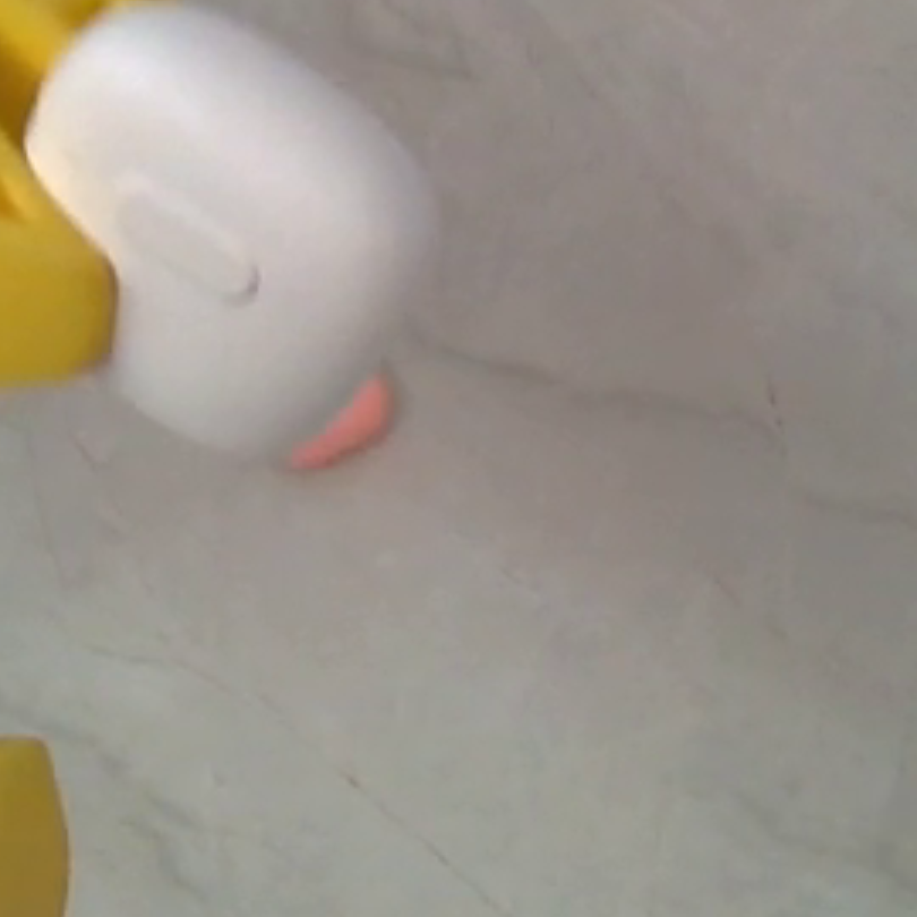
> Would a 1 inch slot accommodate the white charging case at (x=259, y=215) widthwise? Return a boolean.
false
